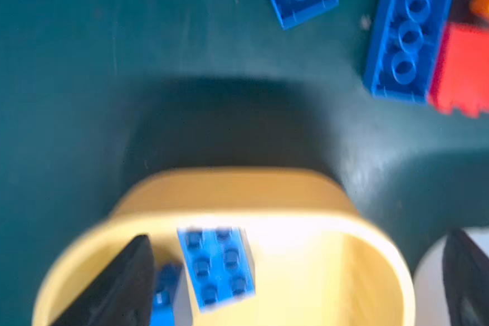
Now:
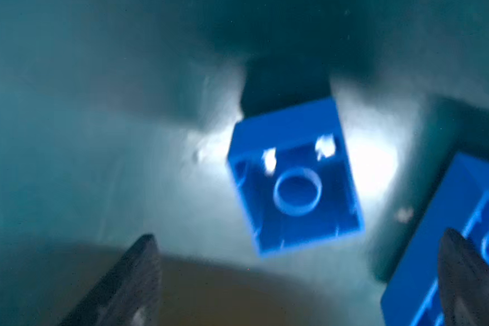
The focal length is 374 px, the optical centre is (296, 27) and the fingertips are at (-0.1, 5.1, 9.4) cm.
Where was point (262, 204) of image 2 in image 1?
out of view
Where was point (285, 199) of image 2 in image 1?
out of view
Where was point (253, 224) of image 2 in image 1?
[277, 7]
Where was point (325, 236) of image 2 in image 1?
[317, 7]
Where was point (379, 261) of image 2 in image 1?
[357, 59]
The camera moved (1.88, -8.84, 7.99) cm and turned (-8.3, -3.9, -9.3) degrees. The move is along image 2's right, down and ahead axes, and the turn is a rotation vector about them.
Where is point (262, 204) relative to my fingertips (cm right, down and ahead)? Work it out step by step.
In image 1: out of view, so can't triangulate
Estimated depth: about 11.2 cm
Right of the camera: about -1.0 cm
Down from the camera: about 4.9 cm
Offset = (right, down, depth) - fingertips = (-1.0, 4.9, 11.2) - (-0.1, 5.1, 9.4) = (-0.9, -0.2, 1.8) cm
Between the fingers? no
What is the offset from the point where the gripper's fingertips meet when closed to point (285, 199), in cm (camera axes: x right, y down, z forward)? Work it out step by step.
In image 1: out of view, so can't triangulate
Estimated depth: about 10.5 cm
Right of the camera: about -0.3 cm
Down from the camera: about 4.5 cm
Offset = (right, down, depth) - fingertips = (-0.3, 4.5, 10.5) - (-0.1, 5.1, 9.4) = (-0.2, -0.6, 1.1) cm
Between the fingers? maybe
